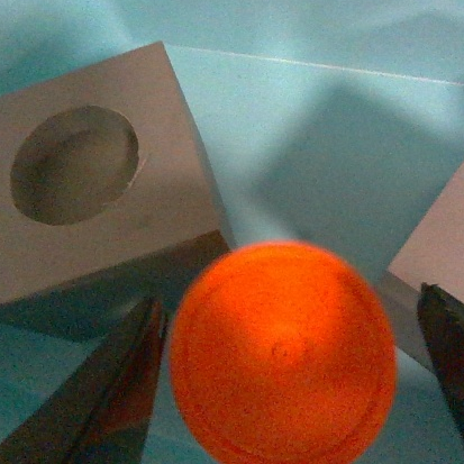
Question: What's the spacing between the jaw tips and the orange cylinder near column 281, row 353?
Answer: The fingertips are 1.2 cm from the orange cylinder near column 281, row 353.

